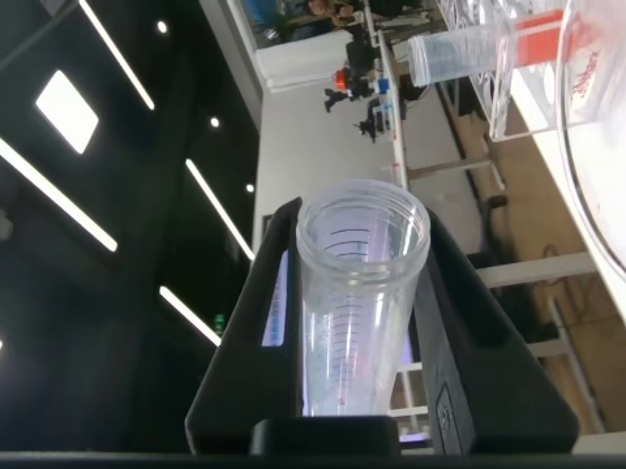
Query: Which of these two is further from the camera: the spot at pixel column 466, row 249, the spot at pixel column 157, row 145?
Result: It would be the spot at pixel column 157, row 145.
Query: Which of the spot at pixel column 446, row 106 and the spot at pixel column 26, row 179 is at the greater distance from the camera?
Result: The spot at pixel column 446, row 106.
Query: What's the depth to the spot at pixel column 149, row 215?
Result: It's about 447 centimetres away.
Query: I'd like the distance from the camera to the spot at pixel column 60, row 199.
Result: I'd estimate 368 centimetres.
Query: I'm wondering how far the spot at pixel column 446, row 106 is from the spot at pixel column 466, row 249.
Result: My estimate is 176 centimetres.
